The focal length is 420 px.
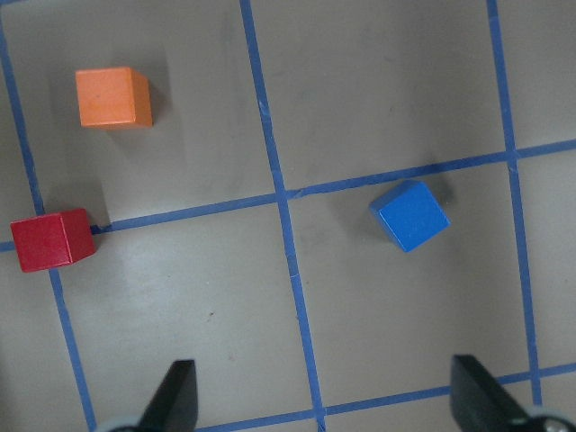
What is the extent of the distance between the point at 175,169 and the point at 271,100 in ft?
0.39

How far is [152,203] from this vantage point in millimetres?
427

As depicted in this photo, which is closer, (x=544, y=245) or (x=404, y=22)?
(x=404, y=22)

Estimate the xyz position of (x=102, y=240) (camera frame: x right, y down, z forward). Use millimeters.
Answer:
(-193, 25, 431)

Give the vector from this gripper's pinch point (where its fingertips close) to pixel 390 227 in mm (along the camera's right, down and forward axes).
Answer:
(79, -47, 220)

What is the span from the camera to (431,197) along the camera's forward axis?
1.241 ft

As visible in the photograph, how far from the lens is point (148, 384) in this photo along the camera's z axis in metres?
0.45

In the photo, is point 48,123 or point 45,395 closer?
point 48,123

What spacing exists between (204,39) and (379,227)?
0.26m

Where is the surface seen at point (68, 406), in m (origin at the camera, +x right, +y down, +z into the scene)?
(-0.239, 0.206, 0.451)

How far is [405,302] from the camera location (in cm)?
44.1

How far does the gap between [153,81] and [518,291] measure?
0.43m

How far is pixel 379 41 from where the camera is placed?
411mm

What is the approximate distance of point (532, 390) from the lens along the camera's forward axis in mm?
454

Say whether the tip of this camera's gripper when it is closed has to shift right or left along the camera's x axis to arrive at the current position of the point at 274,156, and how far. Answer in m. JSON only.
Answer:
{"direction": "left", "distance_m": 0.028}

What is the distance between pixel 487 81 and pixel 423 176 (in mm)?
113

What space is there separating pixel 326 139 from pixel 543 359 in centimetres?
33.3

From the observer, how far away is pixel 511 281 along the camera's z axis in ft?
1.44

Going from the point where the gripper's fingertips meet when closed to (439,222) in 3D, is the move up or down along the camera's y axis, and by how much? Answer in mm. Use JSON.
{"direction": "up", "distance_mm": 52}

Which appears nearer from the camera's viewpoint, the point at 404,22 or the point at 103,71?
the point at 103,71

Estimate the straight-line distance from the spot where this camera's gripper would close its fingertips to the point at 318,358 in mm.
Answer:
303

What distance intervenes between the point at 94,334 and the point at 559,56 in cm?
55.5

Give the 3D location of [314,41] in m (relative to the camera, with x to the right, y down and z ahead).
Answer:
(0.024, -0.171, 0.410)

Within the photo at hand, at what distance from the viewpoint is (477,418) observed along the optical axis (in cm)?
12.4

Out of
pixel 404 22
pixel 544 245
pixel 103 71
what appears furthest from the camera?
pixel 544 245

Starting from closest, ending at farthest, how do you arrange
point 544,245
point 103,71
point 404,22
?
point 103,71 → point 404,22 → point 544,245

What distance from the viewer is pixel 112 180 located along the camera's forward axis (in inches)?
16.68
